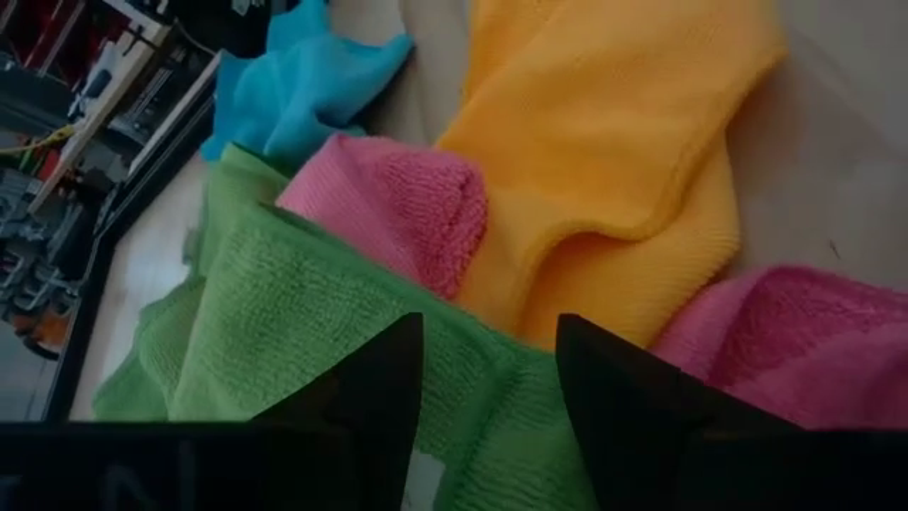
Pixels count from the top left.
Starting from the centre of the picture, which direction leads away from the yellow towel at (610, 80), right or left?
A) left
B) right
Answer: A
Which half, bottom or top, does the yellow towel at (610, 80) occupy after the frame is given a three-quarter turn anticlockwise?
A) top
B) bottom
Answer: B
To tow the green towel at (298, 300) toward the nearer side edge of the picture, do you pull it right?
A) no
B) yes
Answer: A
